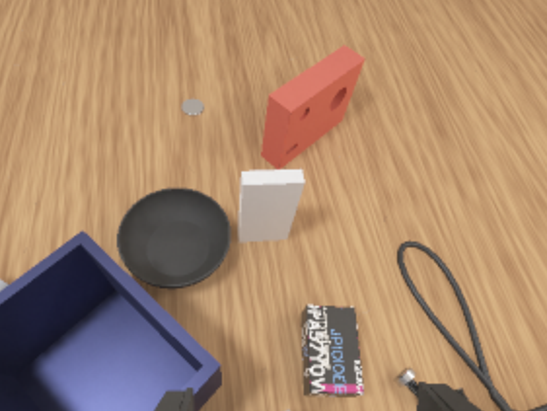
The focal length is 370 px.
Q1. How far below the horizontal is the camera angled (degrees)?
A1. roughly 56°

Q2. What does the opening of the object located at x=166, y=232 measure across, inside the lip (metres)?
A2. roughly 0.081 m

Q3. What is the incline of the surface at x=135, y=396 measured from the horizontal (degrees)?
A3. roughly 0°

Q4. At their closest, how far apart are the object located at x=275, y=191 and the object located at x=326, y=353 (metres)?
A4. roughly 0.063 m

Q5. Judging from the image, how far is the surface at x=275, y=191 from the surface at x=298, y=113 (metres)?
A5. roughly 0.086 m

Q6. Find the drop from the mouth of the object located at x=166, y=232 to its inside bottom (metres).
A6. roughly 0.023 m

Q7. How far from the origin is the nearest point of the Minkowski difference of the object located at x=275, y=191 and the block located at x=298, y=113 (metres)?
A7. roughly 0.061 m

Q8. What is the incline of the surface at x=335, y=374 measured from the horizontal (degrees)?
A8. roughly 0°

